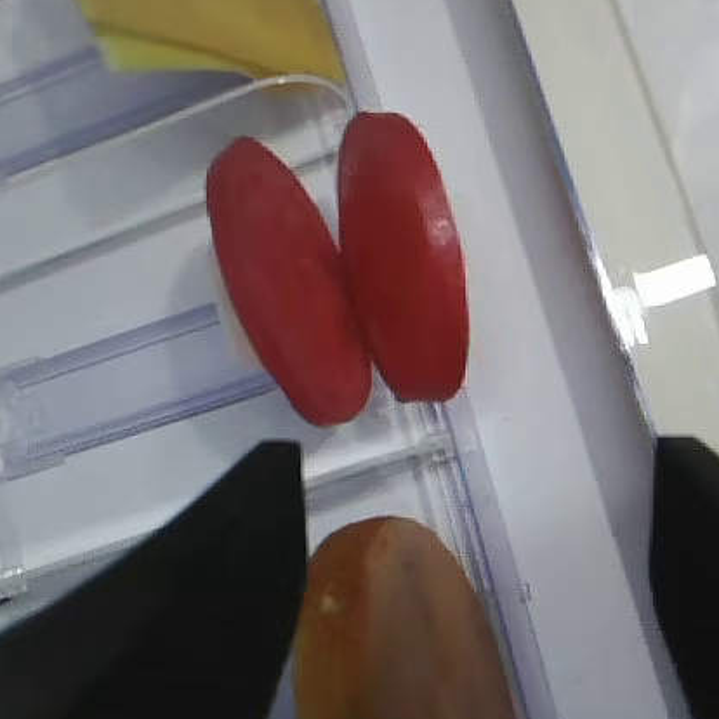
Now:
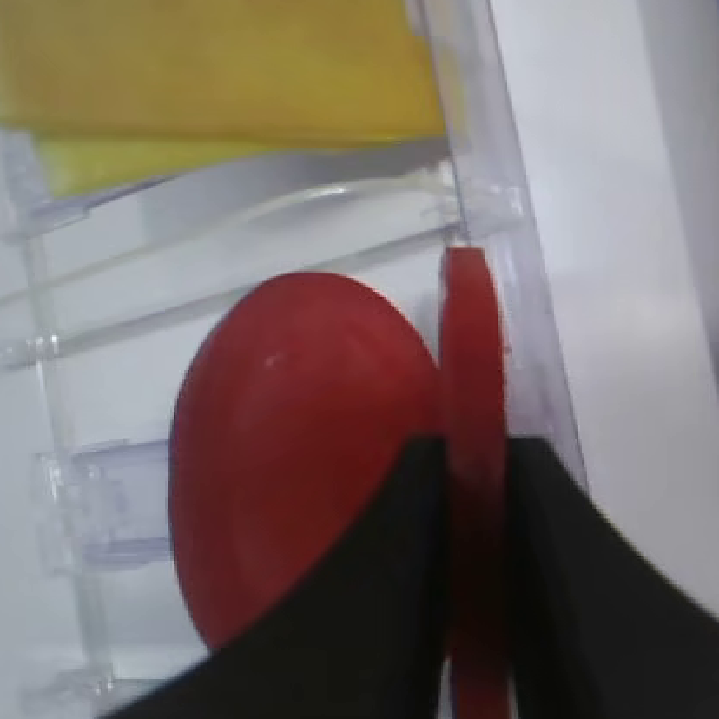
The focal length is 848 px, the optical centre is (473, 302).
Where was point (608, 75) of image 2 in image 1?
[433, 50]
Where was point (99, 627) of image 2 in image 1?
[12, 529]
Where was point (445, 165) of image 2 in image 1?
[325, 114]
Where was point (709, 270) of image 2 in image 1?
[504, 159]
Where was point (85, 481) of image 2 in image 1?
[1, 399]
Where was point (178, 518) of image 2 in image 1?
[215, 246]
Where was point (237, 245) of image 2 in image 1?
[154, 187]
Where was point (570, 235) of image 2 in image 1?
hidden
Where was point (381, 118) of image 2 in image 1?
[295, 62]
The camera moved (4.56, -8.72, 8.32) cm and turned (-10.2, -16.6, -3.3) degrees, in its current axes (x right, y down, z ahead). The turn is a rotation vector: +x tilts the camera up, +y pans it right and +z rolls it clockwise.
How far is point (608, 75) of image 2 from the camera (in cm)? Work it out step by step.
In image 1: (433, 50)
Lens distortion: small
With the camera's turn undone = (433, 50) rotated by (10.2, 16.6, 3.3) degrees = (711, -133)
Disparity in y = -133 - 75 = -208 px
Pixels from centre = -133 - 302 = -435 px
Depth = (focal length * move down - pixels from centre * move ahead) / disparity = (848 * (-8.72) - (-435) * 8.32) / (-208) = (-7394.56 - (-3619.2)) / (-208) = -3775.36 / (-208) = 18.2 cm
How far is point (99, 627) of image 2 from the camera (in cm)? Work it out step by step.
In image 1: (12, 529)
Lens distortion: small
With the camera's turn undone = (12, 529) rotated by (10.2, 16.6, 3.3) degrees = (295, 341)
Disparity in y = 341 - 627 = -286 px
Pixels from centre = 341 - 302 = 39 px
Depth = (focal length * move down - pixels from centre * move ahead) / disparity = (848 * (-8.72) - 39 * 8.32) / (-286) = (-7394.56 - 324.48) / (-286) = -7719.04 / (-286) = 27.0 cm
